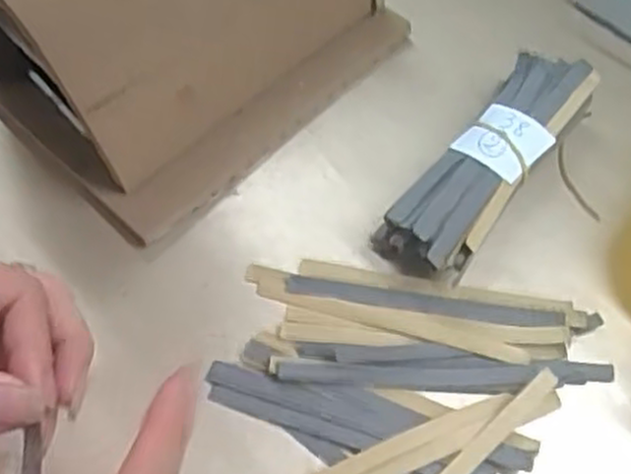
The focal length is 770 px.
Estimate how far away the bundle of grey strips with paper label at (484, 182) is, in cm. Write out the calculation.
Opposite edges: (563, 60), (404, 272)
True span ≈ 13.9 cm
Apparent span = √((563 - 404)² + (272 - 60)²) = 265 px
Depth = focal length · true span / apparent span = 770 · 13.9 / 265 = 40.4 cm
